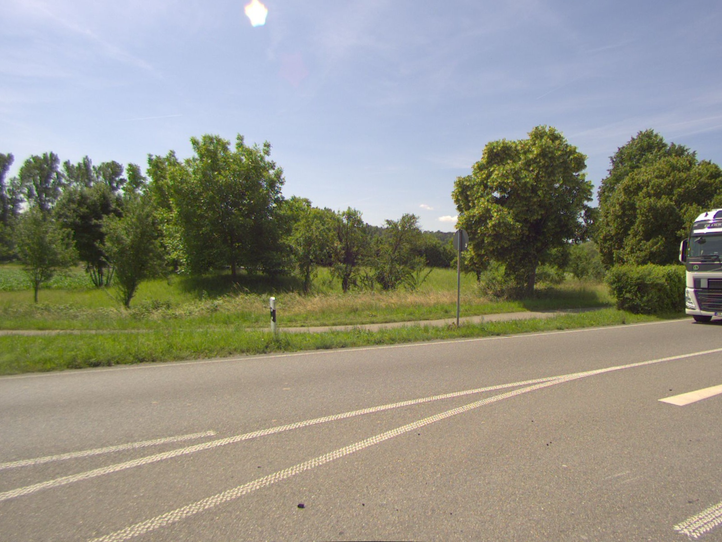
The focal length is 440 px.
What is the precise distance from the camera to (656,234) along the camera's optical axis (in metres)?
30.6

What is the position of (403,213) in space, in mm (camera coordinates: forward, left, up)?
(28126, -2670, 3497)

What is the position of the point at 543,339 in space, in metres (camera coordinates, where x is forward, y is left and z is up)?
(9.74, -4.07, -1.47)

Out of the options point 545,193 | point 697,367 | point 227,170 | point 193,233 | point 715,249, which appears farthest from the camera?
point 227,170

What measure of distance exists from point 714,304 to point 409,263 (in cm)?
1641

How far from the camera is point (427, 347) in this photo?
8.79 m

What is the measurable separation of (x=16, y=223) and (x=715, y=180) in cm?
4078

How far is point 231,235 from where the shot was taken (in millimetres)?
27850

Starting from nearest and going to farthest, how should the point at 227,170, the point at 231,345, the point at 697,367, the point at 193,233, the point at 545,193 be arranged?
1. the point at 697,367
2. the point at 231,345
3. the point at 545,193
4. the point at 193,233
5. the point at 227,170

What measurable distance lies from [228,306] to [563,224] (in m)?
17.4

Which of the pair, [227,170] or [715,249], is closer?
[715,249]

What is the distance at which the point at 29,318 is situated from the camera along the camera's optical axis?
13824 millimetres

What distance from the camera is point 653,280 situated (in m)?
17.6

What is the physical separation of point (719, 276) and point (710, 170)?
21.6 m

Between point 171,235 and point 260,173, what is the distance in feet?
22.5

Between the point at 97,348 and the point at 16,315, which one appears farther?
the point at 16,315

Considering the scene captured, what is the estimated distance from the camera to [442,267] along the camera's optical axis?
42.9 meters

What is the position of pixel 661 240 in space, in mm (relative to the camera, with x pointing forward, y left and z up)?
(30754, -21222, 2114)

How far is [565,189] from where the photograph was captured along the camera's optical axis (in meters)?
25.2

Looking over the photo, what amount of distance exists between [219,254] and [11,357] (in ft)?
62.0

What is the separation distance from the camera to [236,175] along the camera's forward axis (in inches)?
1045

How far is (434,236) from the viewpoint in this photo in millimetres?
52356
